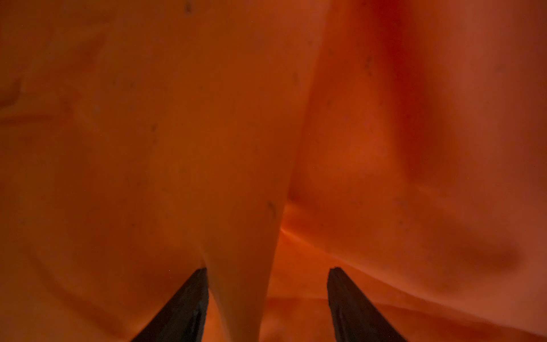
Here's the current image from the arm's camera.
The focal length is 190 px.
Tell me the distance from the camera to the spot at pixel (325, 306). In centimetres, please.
~12.4 centimetres

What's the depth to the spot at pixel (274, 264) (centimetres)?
~11.7 centimetres

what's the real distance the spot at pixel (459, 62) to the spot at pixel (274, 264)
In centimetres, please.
~12.3 centimetres

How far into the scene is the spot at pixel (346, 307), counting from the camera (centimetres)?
~7.5 centimetres

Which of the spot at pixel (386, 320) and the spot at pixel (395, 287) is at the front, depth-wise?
The spot at pixel (386, 320)

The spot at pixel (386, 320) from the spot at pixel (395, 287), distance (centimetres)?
~7.4 centimetres

